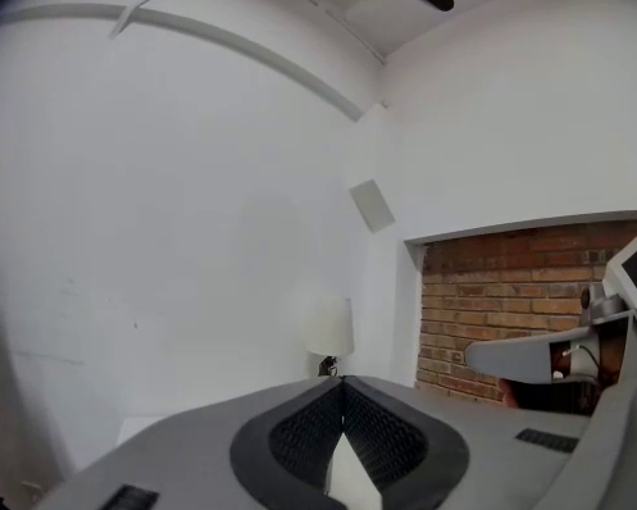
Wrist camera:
What's the camera depth reading for pixel (278, 326) in millimetres? No need to be exact. Leave out the unit. Answer: 626
I'd like the distance from the camera to pixel (231, 121). Use millimetres. No need to be exact. Leave out the unit. Answer: 626
Depth comparison between pixel (383, 224) and pixel (221, 178): which is farther? Answer: pixel (383, 224)
Give the depth of pixel (371, 345) relative to the camera. Use millimetres. No need to be exact. Leave out the unit. Answer: 798
